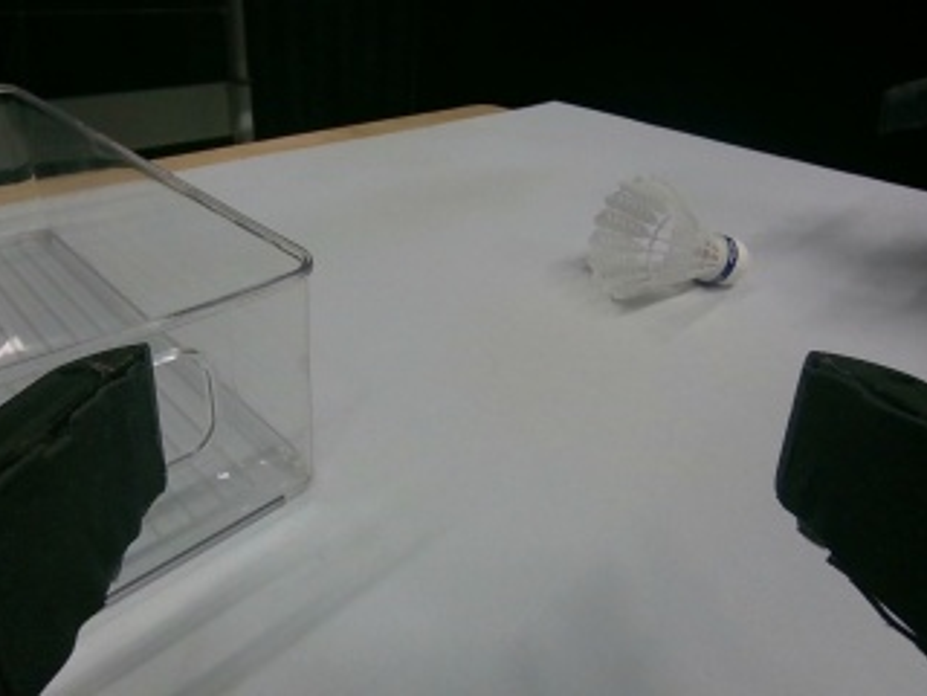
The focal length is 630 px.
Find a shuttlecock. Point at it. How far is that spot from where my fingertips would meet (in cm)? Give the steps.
Where the fingertips would meet: at (465, 390), depth: about 11.4 cm
Shuttlecock: at (659, 242), depth: about 30.3 cm
Forward = object depth - fingertip depth = 30.3 - 11.4 = 18.9 cm
Right of the fingertips: about 11.0 cm
Down from the fingertips: about -5.9 cm
Straight-line distance = sqrt(forward^2 + right^2 + down^2) = sqrt(18.9^2 + 11.0^2 + (-5.9)^2) = 22.6 cm
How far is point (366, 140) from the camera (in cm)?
53.2
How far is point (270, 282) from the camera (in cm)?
15.1
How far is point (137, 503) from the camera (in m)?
0.083
